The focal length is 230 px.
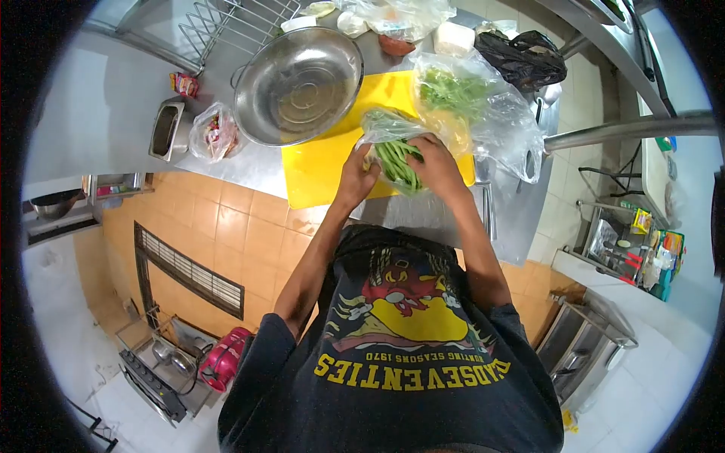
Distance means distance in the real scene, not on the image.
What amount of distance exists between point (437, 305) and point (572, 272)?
60.01 inches

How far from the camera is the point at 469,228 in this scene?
1.157ft

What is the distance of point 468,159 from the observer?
48.7 centimetres

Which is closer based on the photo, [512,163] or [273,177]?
[512,163]

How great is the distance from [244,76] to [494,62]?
597 millimetres

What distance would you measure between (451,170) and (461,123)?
0.108 metres

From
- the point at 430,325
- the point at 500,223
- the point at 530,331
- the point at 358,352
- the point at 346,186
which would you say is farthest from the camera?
the point at 530,331

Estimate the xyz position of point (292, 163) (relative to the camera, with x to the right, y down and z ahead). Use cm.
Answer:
(-19.9, -14.8, 51.2)

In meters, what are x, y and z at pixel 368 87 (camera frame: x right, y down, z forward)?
(-0.018, -0.323, 0.475)

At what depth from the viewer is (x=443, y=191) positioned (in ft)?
1.204

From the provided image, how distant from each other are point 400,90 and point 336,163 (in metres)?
0.230

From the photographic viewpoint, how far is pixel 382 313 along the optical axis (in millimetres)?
292

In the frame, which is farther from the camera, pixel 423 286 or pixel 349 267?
pixel 349 267

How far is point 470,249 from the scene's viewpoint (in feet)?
1.173

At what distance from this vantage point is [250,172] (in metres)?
0.535

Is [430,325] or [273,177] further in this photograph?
[273,177]

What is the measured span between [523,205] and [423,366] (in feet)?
1.618

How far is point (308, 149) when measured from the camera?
508 millimetres

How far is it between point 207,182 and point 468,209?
1.764m

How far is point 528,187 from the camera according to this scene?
49.9 centimetres

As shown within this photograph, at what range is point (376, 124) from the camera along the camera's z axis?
41.7cm

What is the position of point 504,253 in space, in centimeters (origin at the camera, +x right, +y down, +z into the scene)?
(33.2, 7.3, 53.3)

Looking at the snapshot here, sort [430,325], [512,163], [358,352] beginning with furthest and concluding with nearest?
[512,163]
[430,325]
[358,352]
